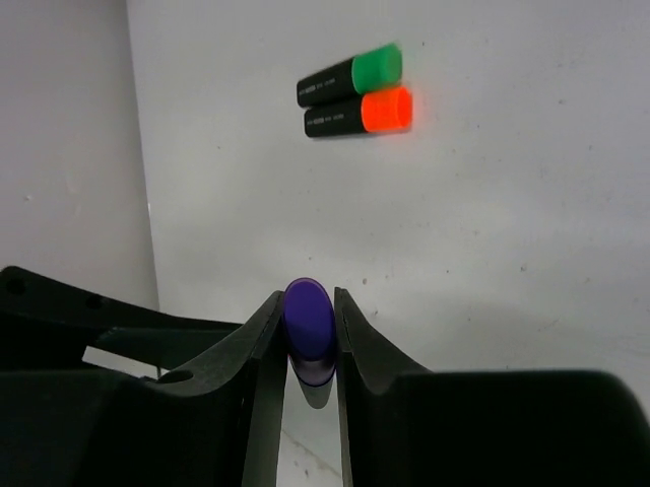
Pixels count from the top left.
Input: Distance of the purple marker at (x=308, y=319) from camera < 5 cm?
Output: no
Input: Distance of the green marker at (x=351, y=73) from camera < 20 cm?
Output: no
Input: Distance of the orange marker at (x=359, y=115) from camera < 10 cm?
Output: no
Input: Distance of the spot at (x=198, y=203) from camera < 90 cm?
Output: yes
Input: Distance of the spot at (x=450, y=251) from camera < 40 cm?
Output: yes
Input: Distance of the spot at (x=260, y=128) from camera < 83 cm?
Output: yes
